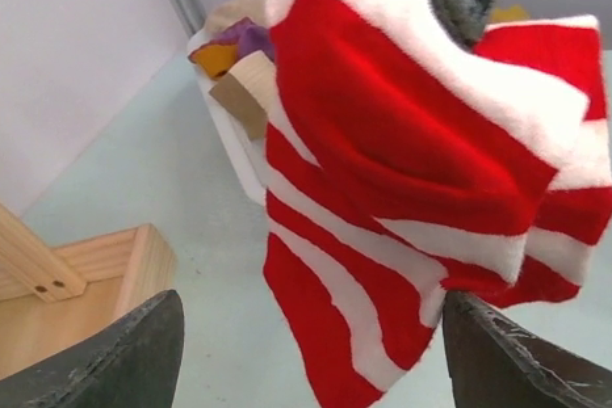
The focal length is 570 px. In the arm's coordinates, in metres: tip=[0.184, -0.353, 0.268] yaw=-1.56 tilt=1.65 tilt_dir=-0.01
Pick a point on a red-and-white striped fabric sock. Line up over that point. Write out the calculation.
Red-and-white striped fabric sock: at (441, 189)
Where the gripper would land: (325, 325)
Gap right in the picture ≈ 0.038 m
Gap up in the picture ≈ -0.005 m (measured in the arm's xy plane; from this camera angle, the point appears above the landing spot)
Picture right, in the arm's axes = (cos(yaw), sin(yaw)) = (cos(-1.56), sin(-1.56)) = (0.011, -1.000)
Picture up, in the arm's axes = (-sin(yaw), cos(yaw)) = (1.000, 0.011)
Move = gap right * picture right + gap up * picture up = 0.038 * (0.011, -1.000) + (-0.005) * (1.000, 0.011) = (-0.005, -0.038) m
Target = tip + move = (0.184, -0.353) + (-0.005, -0.038) = (0.179, -0.391) m
Distance to move = sqrt((-0.005)^2 + (-0.038)^2) = 0.038 m
Lined up before the move (within 0.02 m)? 0.038 >= 0.02, so no
